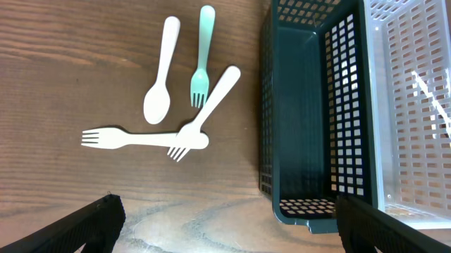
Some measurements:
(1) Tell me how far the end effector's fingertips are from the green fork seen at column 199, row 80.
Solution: around 251mm
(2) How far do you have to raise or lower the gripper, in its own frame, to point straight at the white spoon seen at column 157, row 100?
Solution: 31mm down
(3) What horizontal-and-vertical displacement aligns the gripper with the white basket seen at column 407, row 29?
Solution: 284mm right, then 54mm up
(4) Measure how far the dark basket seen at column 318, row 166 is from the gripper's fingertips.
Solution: around 287mm
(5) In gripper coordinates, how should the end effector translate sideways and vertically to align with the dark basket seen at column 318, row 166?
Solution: 139mm right, then 133mm down
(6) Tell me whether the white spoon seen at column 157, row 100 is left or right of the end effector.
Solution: left
